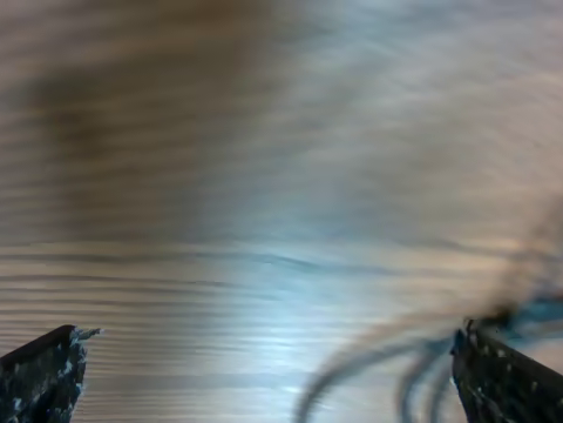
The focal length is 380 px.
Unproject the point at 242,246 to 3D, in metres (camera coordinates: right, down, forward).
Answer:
(-0.015, 0.013, 0.144)

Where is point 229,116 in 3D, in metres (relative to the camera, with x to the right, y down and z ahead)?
(-0.017, -0.030, 0.122)

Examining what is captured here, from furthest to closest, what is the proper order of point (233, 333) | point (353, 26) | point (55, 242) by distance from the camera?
point (233, 333) > point (55, 242) > point (353, 26)

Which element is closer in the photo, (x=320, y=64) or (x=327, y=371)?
(x=320, y=64)

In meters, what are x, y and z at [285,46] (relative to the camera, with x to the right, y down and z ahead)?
(0.001, -0.049, 0.113)

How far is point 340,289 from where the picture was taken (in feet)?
0.510

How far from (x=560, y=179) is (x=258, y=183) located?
0.107 m

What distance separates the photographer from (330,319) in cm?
16.3

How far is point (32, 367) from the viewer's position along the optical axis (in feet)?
0.242

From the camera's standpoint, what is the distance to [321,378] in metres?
0.180

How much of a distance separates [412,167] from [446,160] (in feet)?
0.038

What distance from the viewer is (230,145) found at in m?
0.126

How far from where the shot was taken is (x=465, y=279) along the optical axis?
0.511ft

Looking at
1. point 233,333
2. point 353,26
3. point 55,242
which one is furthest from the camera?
point 233,333

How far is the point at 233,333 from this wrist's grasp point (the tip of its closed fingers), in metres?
0.074

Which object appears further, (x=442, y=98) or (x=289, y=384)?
(x=289, y=384)

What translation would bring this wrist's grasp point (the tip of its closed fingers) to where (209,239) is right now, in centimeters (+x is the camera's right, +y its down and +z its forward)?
(-2.4, -2.4, 4.7)

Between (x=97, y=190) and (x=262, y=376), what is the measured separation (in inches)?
4.36

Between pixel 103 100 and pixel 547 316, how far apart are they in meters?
0.195

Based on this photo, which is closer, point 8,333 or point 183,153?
point 183,153

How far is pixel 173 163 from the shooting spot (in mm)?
128

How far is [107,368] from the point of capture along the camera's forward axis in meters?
0.172

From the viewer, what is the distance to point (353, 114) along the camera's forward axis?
0.123 m

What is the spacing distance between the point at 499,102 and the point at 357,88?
0.152ft

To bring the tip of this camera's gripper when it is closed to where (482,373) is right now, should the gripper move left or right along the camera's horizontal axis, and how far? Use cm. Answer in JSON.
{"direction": "right", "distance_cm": 4.7}

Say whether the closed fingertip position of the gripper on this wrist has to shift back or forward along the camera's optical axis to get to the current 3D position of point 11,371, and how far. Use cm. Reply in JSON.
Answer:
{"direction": "back", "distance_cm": 2.7}

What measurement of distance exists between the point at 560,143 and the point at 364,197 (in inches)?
2.67
